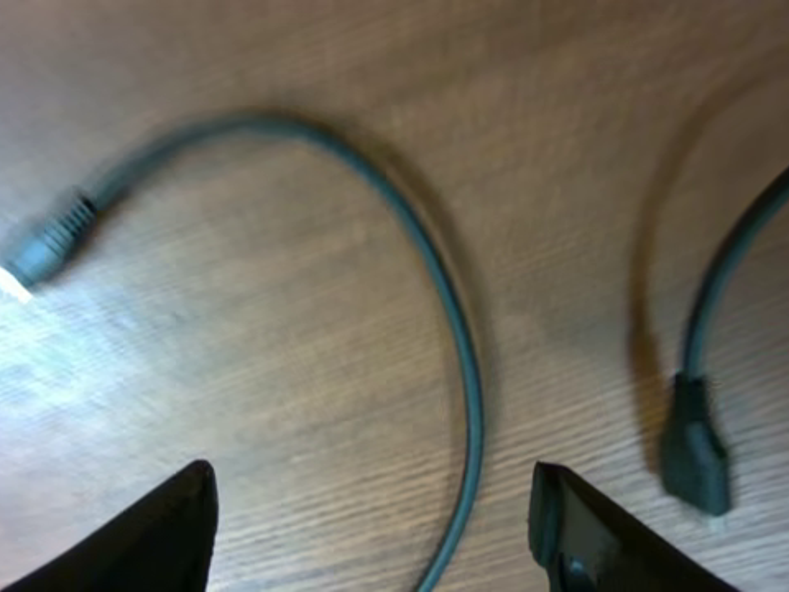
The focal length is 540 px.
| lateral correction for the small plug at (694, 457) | Right. |
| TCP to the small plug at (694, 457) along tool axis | 58 mm. |
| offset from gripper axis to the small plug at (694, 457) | 98 mm right / 44 mm down. |
